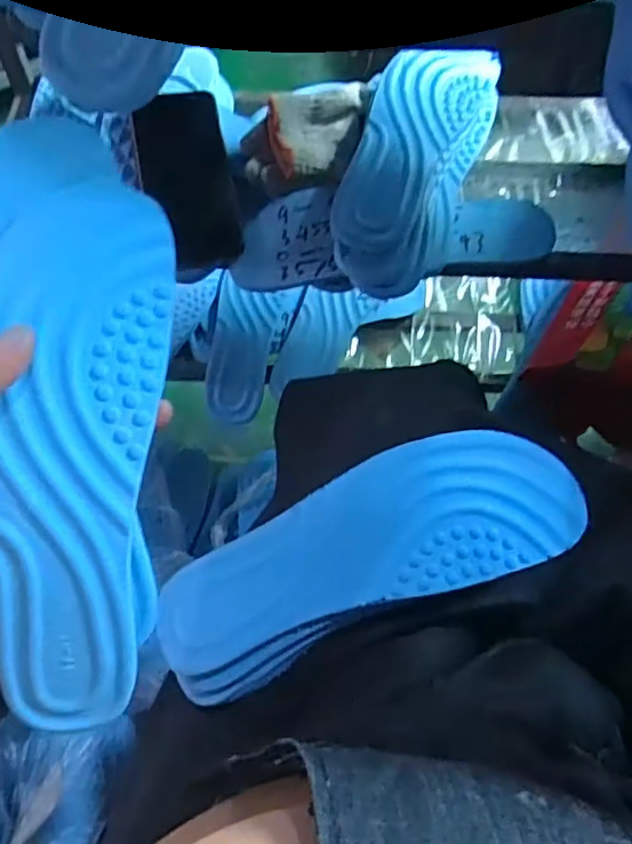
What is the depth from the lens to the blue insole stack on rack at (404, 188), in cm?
51.1
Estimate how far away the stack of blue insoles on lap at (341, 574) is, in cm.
36.9
